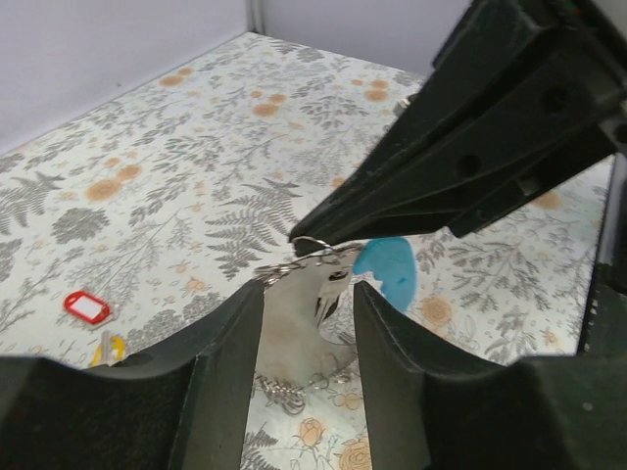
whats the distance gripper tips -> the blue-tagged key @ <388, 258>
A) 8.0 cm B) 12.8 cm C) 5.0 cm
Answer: A
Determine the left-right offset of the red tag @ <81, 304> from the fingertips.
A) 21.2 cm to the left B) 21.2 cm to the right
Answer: A
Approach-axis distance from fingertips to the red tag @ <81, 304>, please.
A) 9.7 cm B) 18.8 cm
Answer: A
